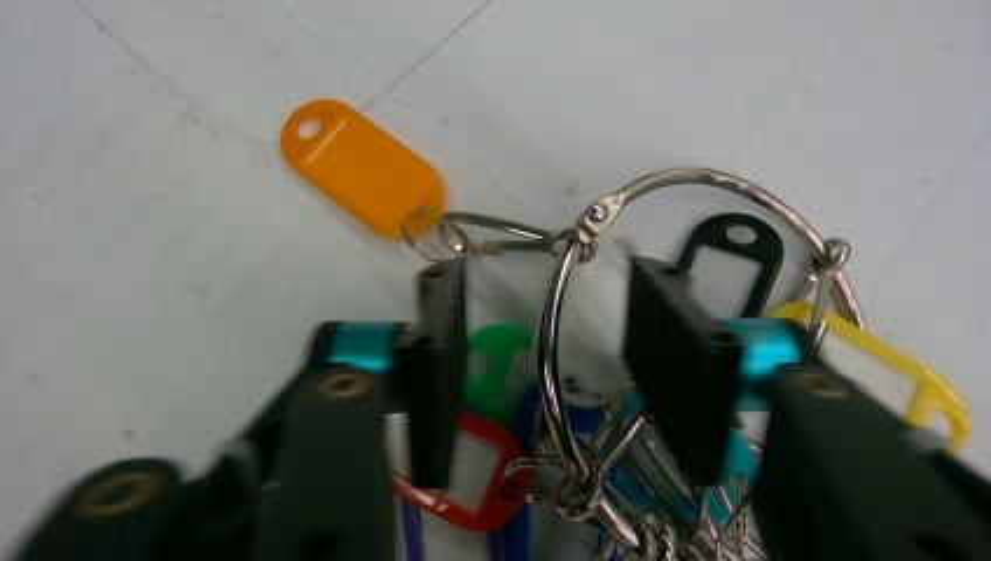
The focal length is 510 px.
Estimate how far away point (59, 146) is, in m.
0.130
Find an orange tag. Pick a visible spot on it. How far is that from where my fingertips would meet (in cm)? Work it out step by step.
Where the fingertips would meet: at (535, 309), depth ≈ 11.2 cm
Orange tag: at (344, 155), depth ≈ 12.8 cm
Forward = object depth − fingertip depth = 12.8 − 11.2 = 1.6 cm
Right of the fingertips ≈ -4.7 cm
Down from the fingertips ≈ -3.8 cm
Total distance = √(forward² + right² + down²) = √(1.6² + (-4.7)² + (-3.8)²) = 6.3 cm
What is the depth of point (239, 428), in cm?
11.6
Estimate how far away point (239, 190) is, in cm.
12.9
